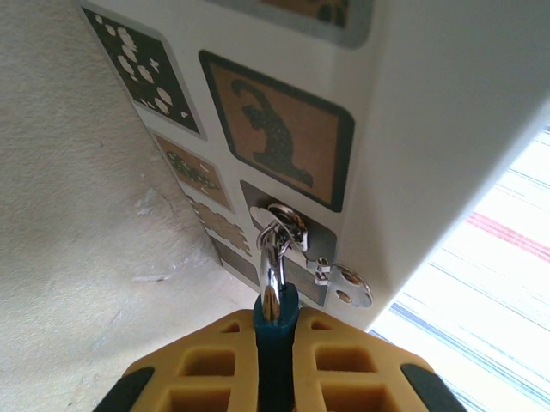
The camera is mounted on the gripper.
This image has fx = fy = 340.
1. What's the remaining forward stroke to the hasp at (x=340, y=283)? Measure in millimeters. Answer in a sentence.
The remaining forward travel before the fingers are even with the hasp at (x=340, y=283) is 10mm.
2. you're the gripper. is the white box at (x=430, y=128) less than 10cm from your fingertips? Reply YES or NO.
YES
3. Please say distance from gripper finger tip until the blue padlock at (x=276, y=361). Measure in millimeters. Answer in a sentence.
Measured at the fingertips, my distance to the blue padlock at (x=276, y=361) is 16mm.
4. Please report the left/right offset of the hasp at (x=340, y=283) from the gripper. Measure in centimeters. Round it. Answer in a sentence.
I need to move sideways to line up with the hasp at (x=340, y=283), and the move is 2cm right.
